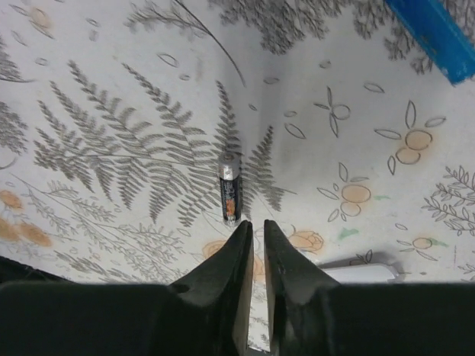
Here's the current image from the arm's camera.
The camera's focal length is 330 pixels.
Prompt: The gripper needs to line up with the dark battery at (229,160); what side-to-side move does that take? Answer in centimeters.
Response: 1.4 centimeters to the left

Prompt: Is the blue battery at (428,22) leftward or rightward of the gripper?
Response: Right

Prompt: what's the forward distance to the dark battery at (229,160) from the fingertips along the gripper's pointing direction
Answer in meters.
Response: Roughly 0.029 meters

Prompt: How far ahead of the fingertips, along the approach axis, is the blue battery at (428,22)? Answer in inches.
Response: Roughly 0.6 inches

